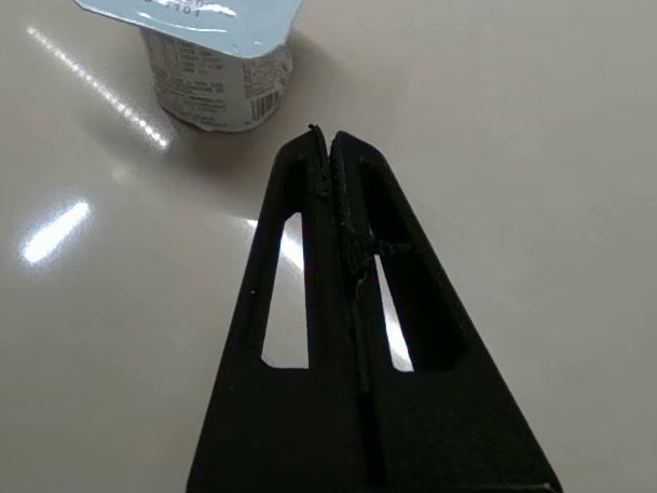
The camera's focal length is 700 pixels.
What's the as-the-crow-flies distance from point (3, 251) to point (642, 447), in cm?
Roughly 20.9 cm

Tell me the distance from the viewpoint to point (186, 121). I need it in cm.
Roughly 25.1 cm

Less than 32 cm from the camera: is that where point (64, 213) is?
Yep

